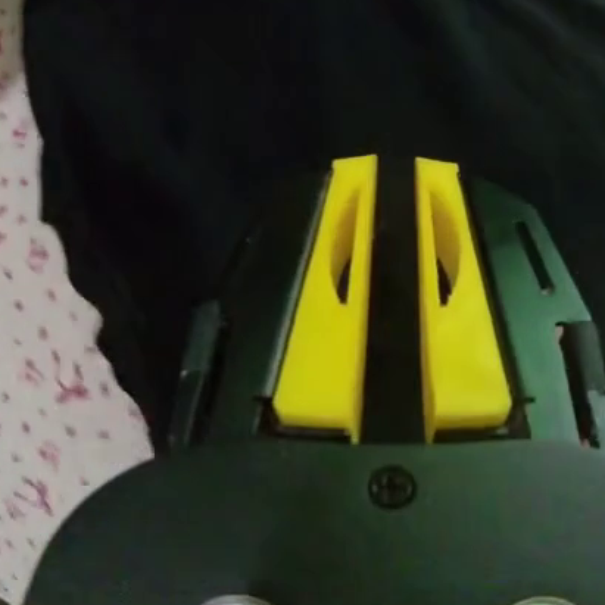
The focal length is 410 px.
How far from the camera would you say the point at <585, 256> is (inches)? 8.9 inches
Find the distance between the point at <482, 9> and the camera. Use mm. 215 millimeters
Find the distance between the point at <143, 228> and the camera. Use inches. 8.6 inches
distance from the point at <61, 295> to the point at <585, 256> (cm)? 32.9 centimeters
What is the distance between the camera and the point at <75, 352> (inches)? 9.6 inches
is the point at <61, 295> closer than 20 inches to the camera yep
